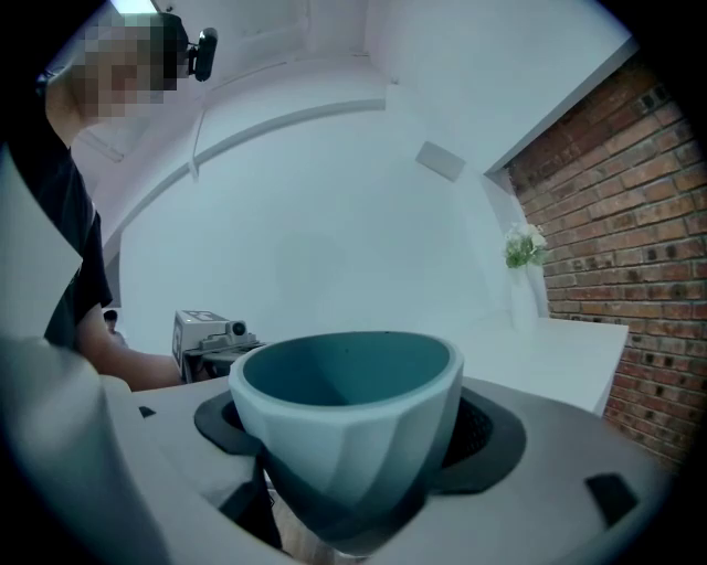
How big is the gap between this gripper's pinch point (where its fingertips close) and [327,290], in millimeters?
554

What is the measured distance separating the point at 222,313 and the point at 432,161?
121.1 cm

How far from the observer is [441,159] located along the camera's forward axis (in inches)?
24.44

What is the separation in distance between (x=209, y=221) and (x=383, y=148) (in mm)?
954

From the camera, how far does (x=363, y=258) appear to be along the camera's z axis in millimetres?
664

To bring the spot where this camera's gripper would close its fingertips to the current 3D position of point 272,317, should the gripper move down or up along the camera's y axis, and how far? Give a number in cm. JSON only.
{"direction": "down", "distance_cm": 7.9}

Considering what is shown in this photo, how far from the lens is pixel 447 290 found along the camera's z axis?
67.2 cm

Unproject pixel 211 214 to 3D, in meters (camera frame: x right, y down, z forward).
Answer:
(-0.718, -0.355, 0.650)

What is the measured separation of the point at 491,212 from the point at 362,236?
0.571m

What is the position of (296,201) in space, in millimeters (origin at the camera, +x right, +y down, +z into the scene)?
(-255, -370, 669)

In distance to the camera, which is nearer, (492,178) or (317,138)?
(492,178)

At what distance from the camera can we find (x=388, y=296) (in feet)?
2.163

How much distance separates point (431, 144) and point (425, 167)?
142 millimetres

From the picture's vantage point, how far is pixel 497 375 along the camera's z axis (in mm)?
310

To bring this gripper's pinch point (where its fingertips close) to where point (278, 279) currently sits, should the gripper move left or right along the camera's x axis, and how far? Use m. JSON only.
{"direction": "left", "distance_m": 0.301}

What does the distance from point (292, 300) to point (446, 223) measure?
0.764 m

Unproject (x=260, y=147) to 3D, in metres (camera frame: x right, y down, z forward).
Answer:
(-0.513, -0.751, 0.682)

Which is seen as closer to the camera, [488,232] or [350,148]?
[488,232]

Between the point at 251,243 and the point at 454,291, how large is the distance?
917 millimetres

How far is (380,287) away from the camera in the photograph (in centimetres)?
66.0

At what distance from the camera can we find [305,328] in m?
0.639

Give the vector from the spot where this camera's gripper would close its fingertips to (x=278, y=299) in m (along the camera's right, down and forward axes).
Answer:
(-0.299, 0.006, 0.534)

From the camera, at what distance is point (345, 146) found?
0.698 meters

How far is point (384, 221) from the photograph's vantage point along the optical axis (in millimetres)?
678

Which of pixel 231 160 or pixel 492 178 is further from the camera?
pixel 231 160
